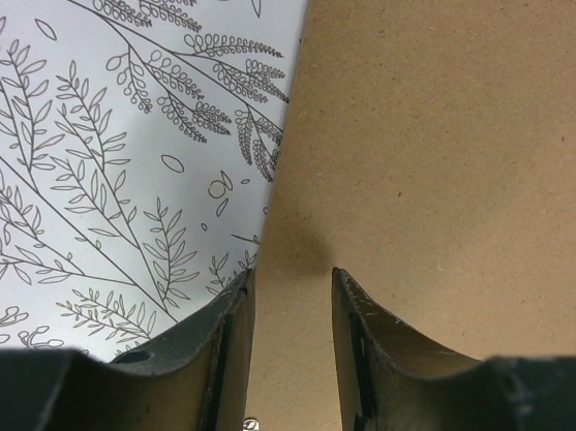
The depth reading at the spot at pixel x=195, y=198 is 136 mm.
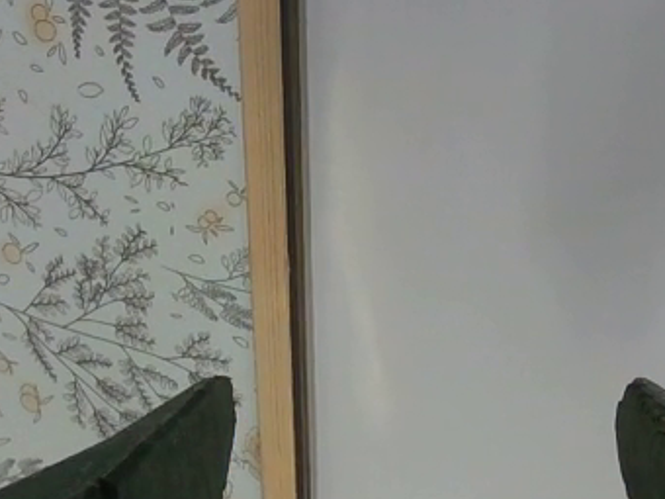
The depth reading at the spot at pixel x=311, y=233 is 291 mm.
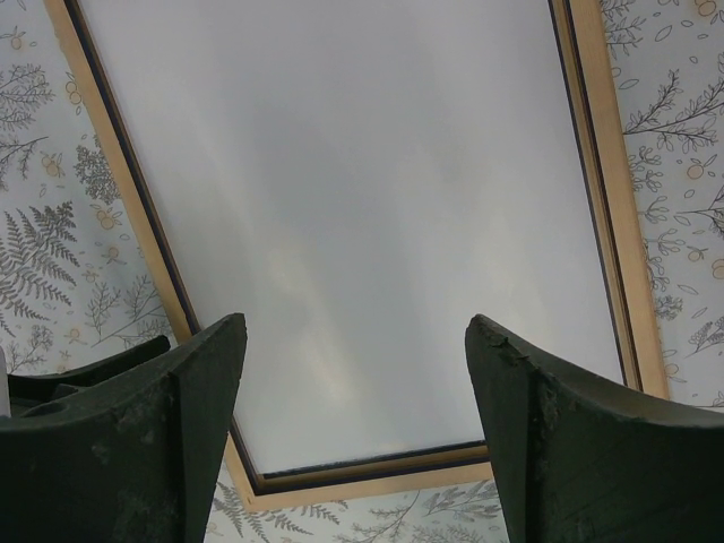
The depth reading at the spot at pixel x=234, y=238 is 339 mm.
